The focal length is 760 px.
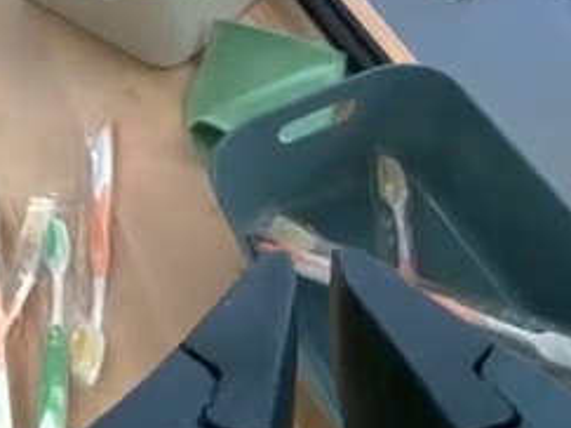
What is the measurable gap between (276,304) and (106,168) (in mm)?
406

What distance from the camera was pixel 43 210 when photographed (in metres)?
0.455

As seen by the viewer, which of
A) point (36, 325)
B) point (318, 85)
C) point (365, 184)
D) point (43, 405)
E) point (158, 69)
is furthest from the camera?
point (158, 69)

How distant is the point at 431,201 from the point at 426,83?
0.235 feet

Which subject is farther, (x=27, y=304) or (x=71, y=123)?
(x=71, y=123)

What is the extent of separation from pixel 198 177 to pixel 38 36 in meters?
0.186

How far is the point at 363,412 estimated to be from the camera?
0.288ft

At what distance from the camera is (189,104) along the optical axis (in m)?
0.505

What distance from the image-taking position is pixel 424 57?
5.459 ft

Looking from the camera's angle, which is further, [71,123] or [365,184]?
[71,123]

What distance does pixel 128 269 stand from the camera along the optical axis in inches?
17.39

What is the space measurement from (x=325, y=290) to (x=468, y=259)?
82 mm

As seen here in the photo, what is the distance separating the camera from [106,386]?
1.323 ft

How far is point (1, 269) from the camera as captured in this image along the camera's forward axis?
435mm

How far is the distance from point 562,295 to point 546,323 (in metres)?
0.024

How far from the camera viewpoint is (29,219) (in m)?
0.451

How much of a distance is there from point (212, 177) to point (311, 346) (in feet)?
0.340

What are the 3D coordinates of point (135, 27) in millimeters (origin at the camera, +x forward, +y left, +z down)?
(501, 102, -127)

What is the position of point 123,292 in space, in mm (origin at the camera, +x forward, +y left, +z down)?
(433, 92, 44)

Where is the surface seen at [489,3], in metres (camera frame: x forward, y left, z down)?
(1.749, -0.473, -0.490)

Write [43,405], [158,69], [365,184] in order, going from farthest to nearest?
[158,69] → [365,184] → [43,405]

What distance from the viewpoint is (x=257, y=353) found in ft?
0.242

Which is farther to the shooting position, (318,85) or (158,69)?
(158,69)
